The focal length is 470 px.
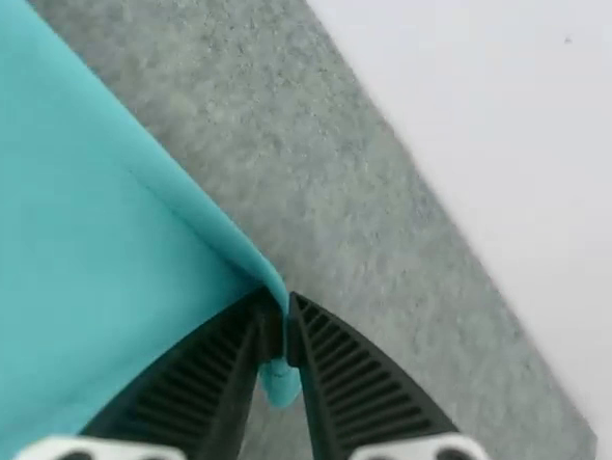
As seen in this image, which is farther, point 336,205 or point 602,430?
point 602,430

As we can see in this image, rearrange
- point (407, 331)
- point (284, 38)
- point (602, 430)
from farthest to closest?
point (602, 430), point (407, 331), point (284, 38)

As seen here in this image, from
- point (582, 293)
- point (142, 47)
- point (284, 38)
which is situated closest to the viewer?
point (142, 47)

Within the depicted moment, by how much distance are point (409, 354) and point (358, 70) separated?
0.686ft

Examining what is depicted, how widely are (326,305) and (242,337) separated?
0.182 metres

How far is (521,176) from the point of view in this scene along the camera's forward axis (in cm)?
33.7

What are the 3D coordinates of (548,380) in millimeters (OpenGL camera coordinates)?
(238, -148, -460)

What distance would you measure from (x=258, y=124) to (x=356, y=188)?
0.279 feet

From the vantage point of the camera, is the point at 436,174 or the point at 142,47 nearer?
the point at 142,47

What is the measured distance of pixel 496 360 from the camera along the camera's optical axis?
40.8 centimetres

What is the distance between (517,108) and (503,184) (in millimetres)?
63

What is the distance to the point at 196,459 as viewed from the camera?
76mm

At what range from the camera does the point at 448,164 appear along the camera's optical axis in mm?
360

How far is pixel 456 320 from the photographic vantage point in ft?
1.243

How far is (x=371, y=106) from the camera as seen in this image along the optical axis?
347mm

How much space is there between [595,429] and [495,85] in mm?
385

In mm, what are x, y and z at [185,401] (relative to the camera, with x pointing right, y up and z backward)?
(-23, -32, -89)

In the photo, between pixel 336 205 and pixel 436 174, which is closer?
pixel 336 205

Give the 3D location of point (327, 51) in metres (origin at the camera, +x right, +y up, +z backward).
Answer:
(0.015, 0.124, -0.325)

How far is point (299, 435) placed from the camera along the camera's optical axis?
0.266 m

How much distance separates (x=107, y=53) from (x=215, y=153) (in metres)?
0.069

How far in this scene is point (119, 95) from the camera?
0.226m

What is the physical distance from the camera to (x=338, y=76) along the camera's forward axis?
329 mm
